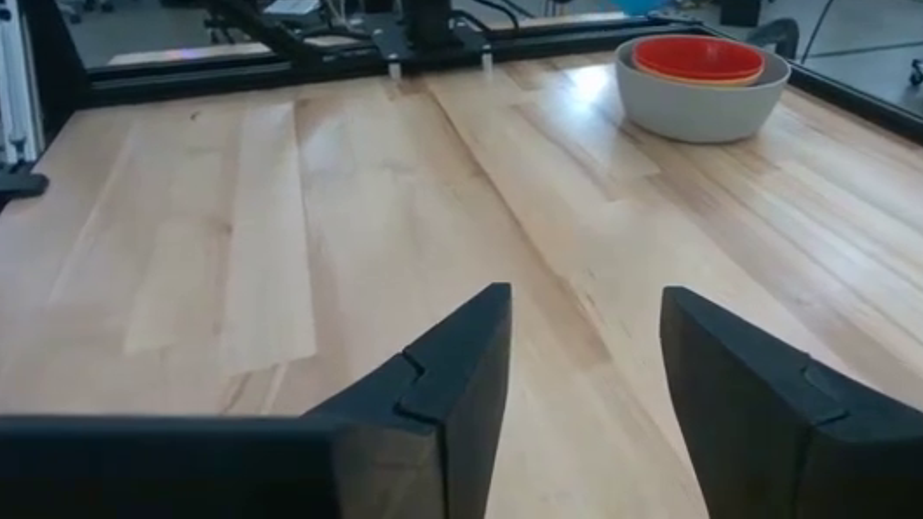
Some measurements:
Would you say the grey outer bowl at x=690, y=112 is to the right of my fingertips?
[1] Yes
[2] No
-> 1
Assess: does a 65 cm forward motion of the gripper take the fingertips past the grey outer bowl at x=690, y=112?
[1] No
[2] Yes
-> 2
